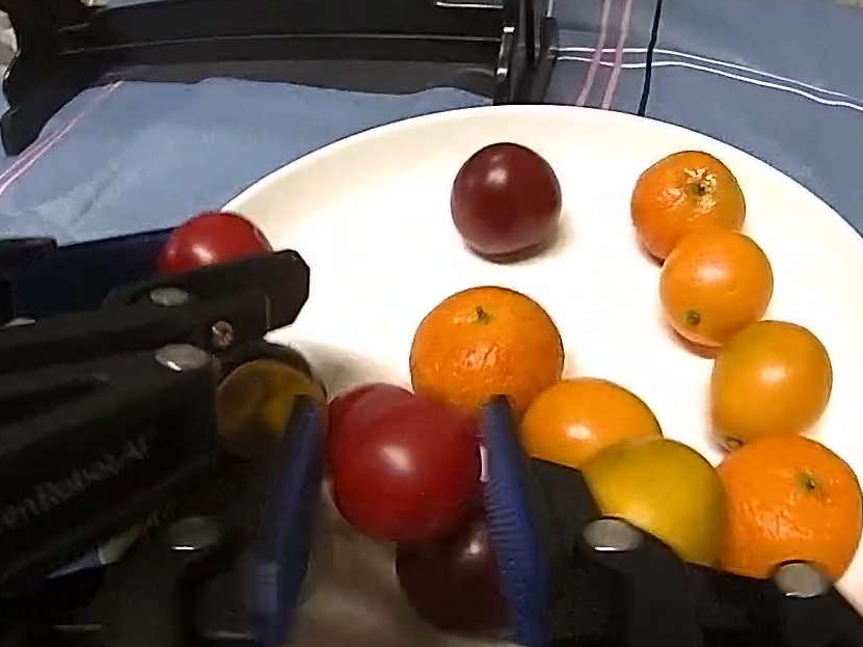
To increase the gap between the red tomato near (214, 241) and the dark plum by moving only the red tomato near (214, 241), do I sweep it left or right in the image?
left

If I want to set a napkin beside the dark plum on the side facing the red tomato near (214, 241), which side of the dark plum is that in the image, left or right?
left

